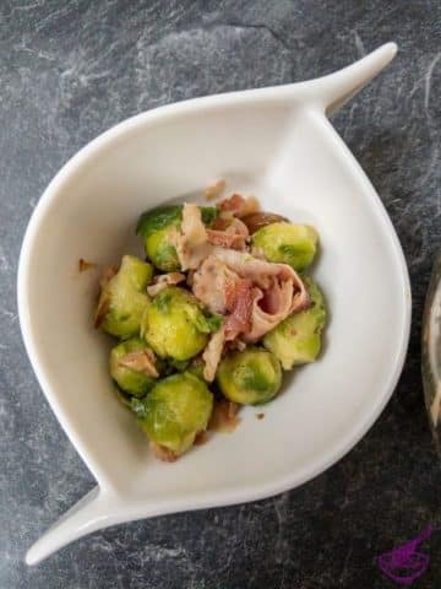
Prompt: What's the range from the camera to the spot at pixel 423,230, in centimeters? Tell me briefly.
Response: 47.6 centimetres or so.

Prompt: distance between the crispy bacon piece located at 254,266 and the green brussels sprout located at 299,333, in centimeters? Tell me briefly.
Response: approx 3.5 centimetres

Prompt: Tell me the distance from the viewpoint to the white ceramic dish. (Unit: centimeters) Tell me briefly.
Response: It's roughly 44.9 centimetres from the lens.

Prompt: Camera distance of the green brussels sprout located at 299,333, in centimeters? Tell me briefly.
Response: Roughly 43.8 centimetres.

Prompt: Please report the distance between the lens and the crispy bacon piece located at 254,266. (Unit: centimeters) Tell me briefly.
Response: Roughly 43.8 centimetres from the viewpoint.

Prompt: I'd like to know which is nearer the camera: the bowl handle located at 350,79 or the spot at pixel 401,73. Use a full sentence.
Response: The bowl handle located at 350,79 is closer to the camera.

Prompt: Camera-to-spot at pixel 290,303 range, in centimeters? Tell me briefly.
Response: 43.2 centimetres, roughly.

